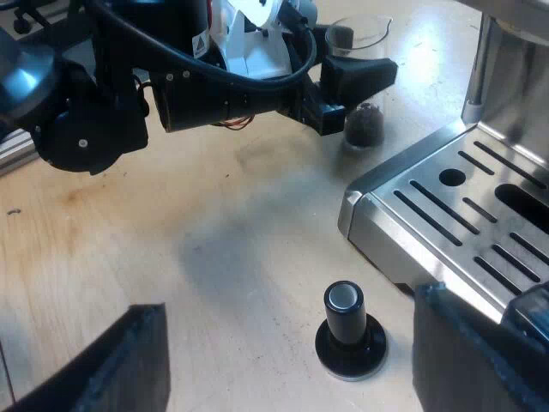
the surface at x=365, y=98 vs the espresso machine @ x=463, y=215 nearer:
The espresso machine @ x=463, y=215
farther one between the surface at x=214, y=243 and the surface at x=65, y=72:
The surface at x=214, y=243
the black knob @ x=347, y=336 depth from viewpoint:
34.4 cm
range the espresso machine @ x=463, y=215 to the surface at x=65, y=72:
27.7 cm
